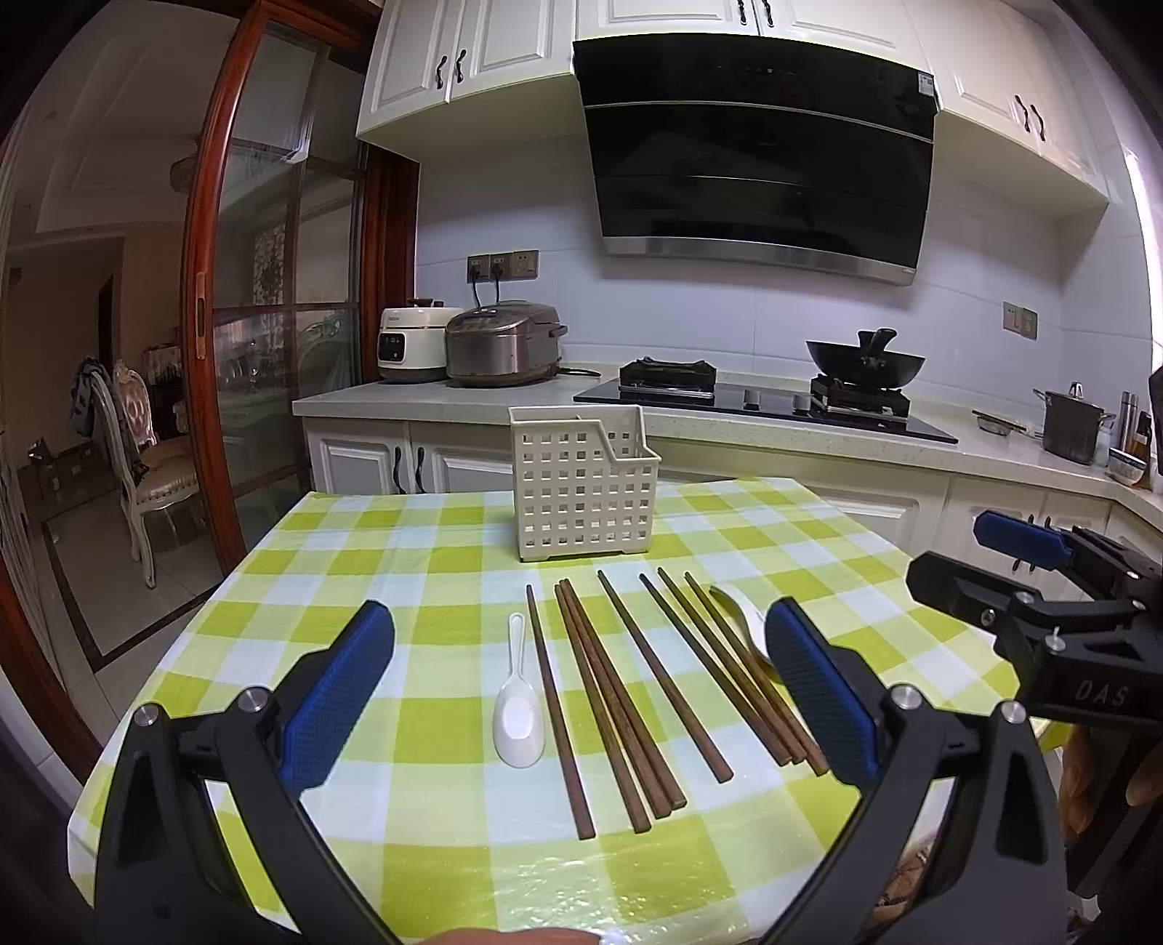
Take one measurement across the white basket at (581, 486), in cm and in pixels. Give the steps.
True span ≈ 14.3 cm
Opposite edges: (515, 485), (657, 477)
Apparent span = √((657 − 515)² + (485 − 477)²) = 142 px
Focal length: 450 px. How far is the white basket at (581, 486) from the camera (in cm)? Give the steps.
Depth = focal length × true span / apparent span = 450 × 14.3 / 142 = 45.3 cm
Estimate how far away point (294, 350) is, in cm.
115.8
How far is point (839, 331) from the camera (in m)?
1.110
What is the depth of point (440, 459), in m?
0.946
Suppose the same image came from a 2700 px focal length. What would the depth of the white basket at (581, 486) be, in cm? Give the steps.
Depth = focal length × true span / apparent span = 2700 × 14.3 / 142 = 271.9 cm
